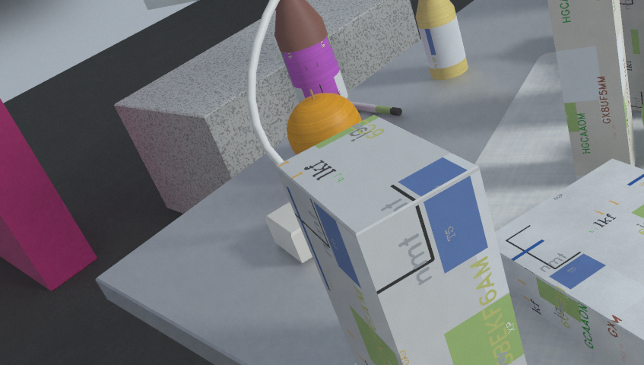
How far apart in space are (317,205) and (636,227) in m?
0.223

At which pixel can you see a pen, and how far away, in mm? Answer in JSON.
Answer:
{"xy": [378, 109], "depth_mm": 768}

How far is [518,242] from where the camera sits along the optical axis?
441mm

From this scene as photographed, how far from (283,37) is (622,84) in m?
0.363

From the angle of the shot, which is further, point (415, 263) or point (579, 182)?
point (579, 182)

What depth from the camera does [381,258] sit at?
0.291 metres

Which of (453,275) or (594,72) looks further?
(594,72)

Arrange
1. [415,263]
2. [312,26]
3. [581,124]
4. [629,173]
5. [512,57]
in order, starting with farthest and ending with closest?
[512,57] > [312,26] > [581,124] > [629,173] > [415,263]

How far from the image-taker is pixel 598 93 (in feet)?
1.595

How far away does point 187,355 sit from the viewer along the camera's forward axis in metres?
1.555

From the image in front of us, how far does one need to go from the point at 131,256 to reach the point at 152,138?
139.0cm

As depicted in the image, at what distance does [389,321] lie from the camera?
0.305 m

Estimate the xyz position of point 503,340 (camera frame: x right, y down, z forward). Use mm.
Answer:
(94, 81, 342)

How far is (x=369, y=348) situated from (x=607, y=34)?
274 millimetres

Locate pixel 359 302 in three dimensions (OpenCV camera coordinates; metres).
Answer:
(0.019, 0.061, 0.339)

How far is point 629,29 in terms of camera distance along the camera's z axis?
55.2 cm

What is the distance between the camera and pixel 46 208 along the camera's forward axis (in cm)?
197.1

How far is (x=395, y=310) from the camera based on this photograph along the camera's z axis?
30.5 cm
